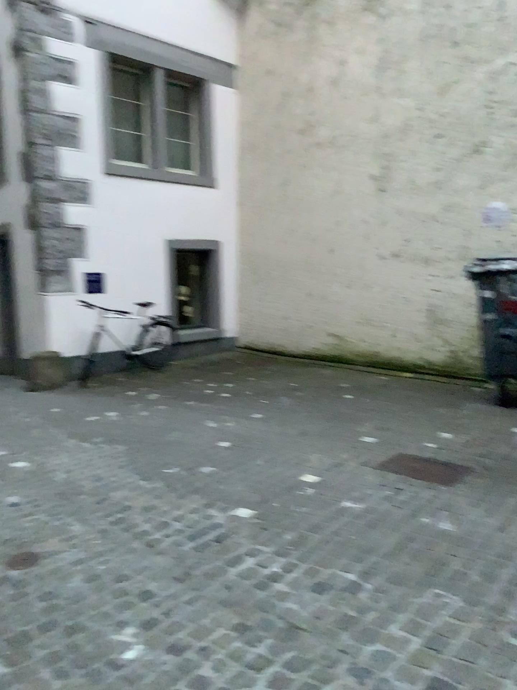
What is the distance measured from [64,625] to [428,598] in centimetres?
146

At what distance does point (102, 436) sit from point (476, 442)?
2.99 metres

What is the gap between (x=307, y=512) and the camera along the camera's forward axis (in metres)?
3.17

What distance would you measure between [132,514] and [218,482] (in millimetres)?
628

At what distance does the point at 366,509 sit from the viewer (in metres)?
3.15

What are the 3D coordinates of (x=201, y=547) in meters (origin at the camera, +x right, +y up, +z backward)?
(-0.28, -1.05, -2.85)

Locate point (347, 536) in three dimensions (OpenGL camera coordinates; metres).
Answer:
(0.45, -1.00, -2.87)

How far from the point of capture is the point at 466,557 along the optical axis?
2615 mm

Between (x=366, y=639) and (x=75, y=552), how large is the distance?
1.49 metres

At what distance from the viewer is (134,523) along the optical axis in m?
3.15

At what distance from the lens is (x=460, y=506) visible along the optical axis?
10.2 feet

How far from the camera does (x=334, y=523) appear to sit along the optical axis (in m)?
3.02

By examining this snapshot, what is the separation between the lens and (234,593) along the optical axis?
2.44 metres

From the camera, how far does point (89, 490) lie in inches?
144

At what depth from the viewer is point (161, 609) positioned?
233cm

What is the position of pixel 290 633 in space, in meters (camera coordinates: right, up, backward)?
(0.13, -1.13, -2.17)
